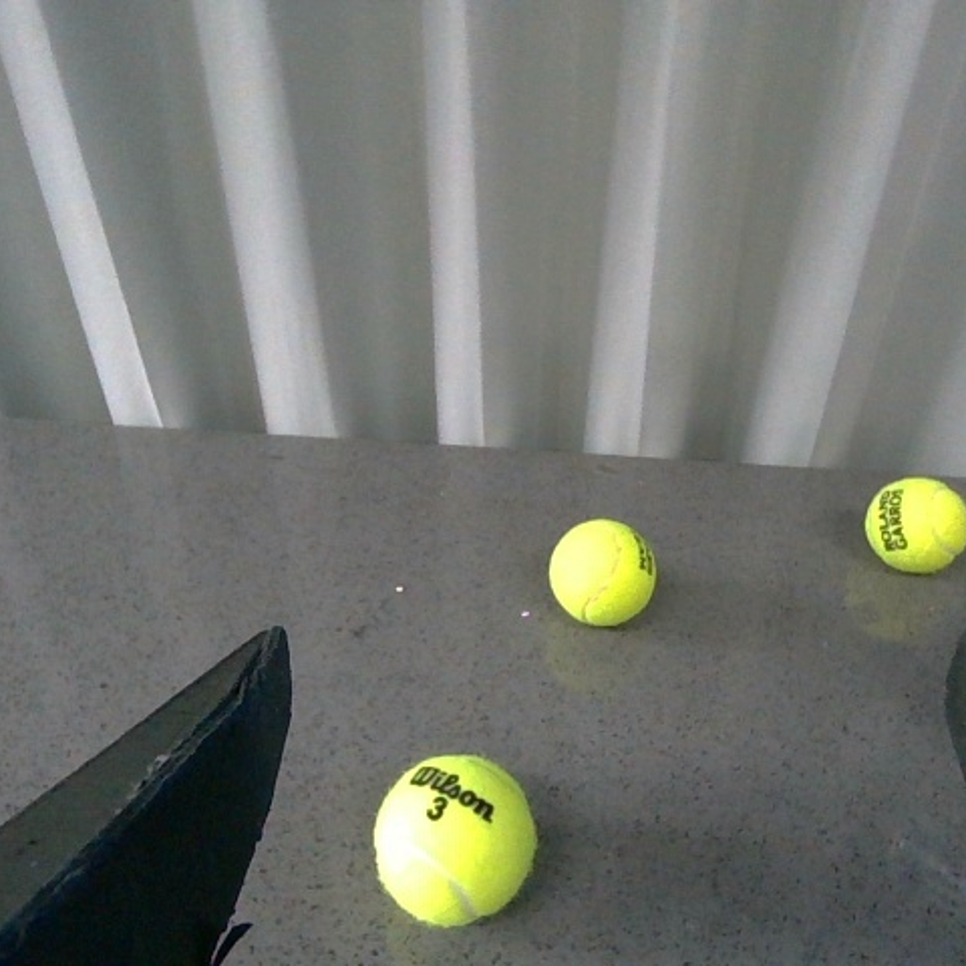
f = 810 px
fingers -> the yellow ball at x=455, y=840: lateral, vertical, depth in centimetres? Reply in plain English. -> To touch the yellow ball at x=455, y=840, the robot must shift its gripper 4.2 centimetres to the left, 21.2 centimetres down and 13.2 centimetres forward.
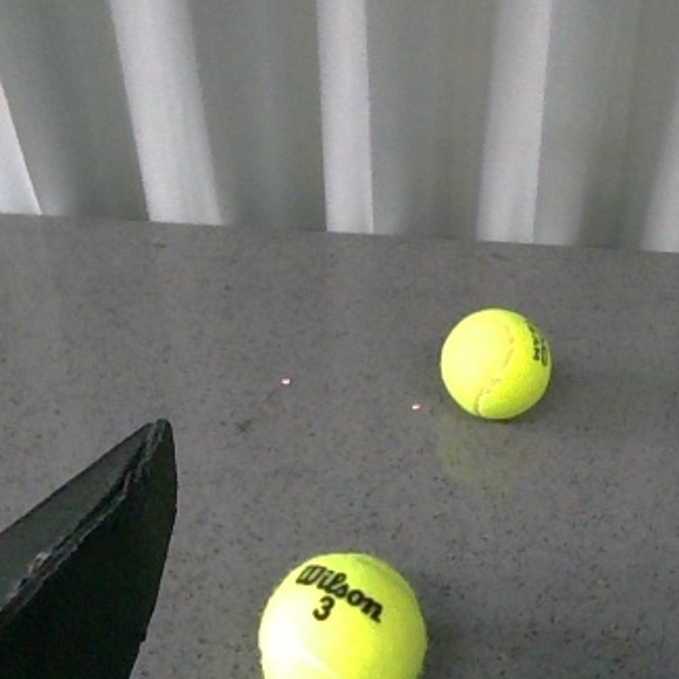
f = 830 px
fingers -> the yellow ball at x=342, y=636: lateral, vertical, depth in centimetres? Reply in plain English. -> To touch the yellow ball at x=342, y=636, the robot must shift its gripper 4.4 centimetres to the left, 21.2 centimetres down and 13.4 centimetres forward.
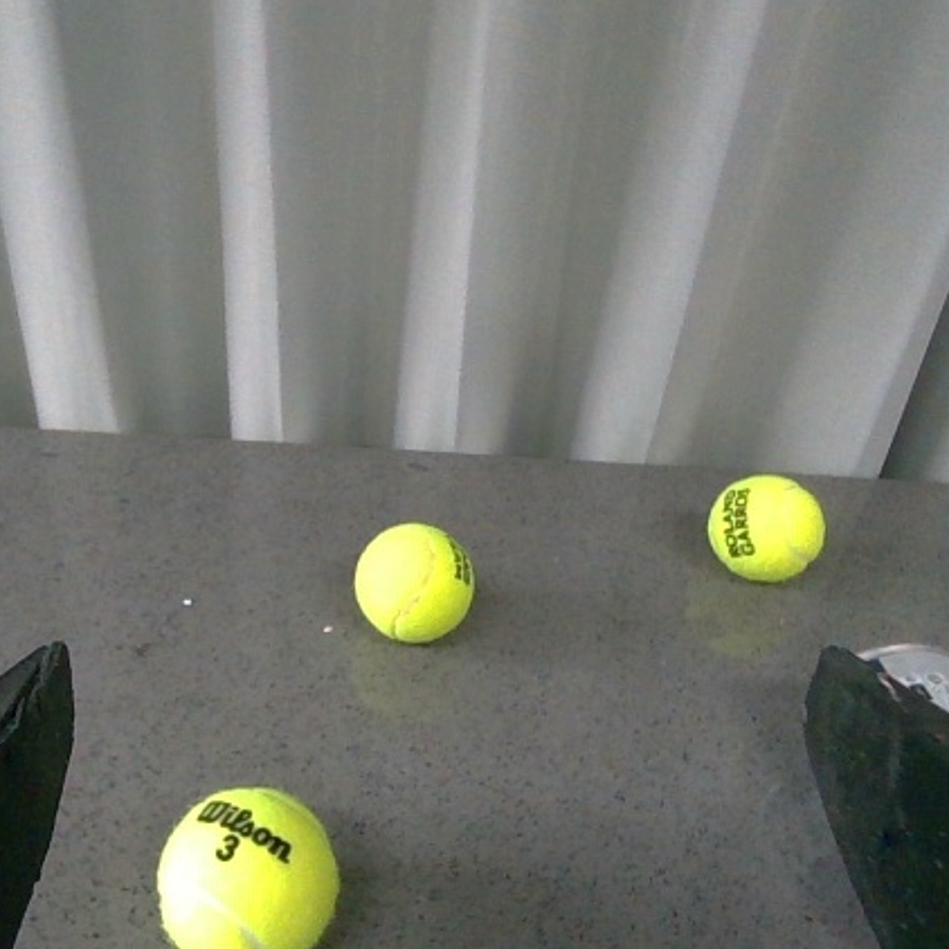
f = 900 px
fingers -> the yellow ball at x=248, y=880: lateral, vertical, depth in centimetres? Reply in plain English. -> To touch the yellow ball at x=248, y=880, the robot must shift its gripper 4.5 centimetres to the left, 21.2 centimetres down and 13.2 centimetres forward.
